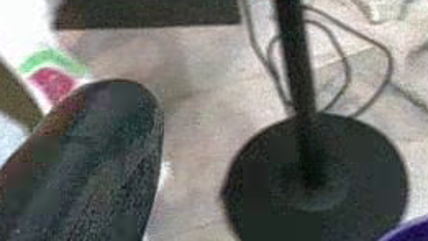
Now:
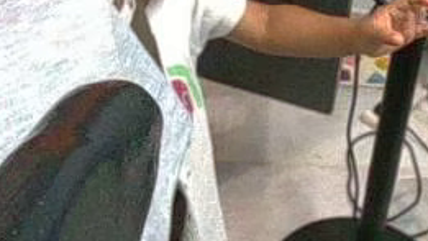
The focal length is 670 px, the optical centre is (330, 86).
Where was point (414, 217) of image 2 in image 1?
[349, 97]
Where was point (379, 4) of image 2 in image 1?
out of view
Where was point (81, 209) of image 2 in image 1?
on the gripper
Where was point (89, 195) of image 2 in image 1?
on the gripper
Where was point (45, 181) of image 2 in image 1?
on the gripper
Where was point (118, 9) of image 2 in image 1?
out of view
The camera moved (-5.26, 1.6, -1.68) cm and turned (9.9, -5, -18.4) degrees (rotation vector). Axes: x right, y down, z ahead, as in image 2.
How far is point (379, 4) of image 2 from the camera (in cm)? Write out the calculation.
Match in image 1: out of view, so can't triangulate
Depth ≈ 62.6 cm
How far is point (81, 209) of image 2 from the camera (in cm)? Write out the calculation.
Match in image 1: it moves with the camera, so can't triangulate
Depth ≈ 7.0 cm
